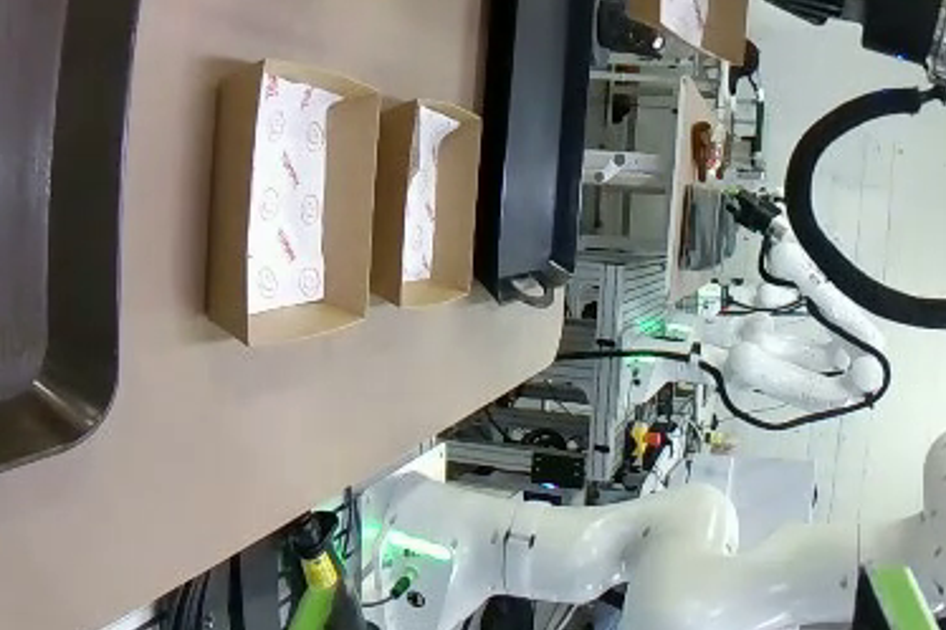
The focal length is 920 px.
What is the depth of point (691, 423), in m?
3.103
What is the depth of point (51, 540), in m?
0.332
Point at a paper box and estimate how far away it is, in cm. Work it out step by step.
Pixel: (292, 173)
Edge pixels: (284, 339), (301, 67)
Apparent size = sqrt((301 - 284)**2 + (339 - 67)**2) = 273 px
True size ~ 15.7 cm
Distance from the camera = focal length * true size / apparent size = 920 * 15.7 / 273 = 52.9 cm
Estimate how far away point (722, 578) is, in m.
0.935
